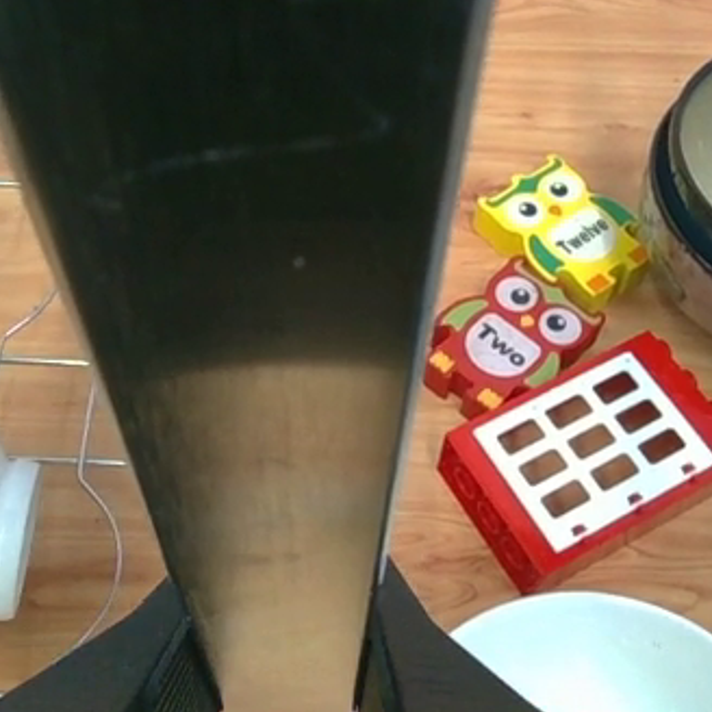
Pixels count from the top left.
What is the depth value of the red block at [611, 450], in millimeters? 343 millimeters
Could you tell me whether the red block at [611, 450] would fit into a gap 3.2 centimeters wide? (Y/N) N
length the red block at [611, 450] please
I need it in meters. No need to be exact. 0.10 meters
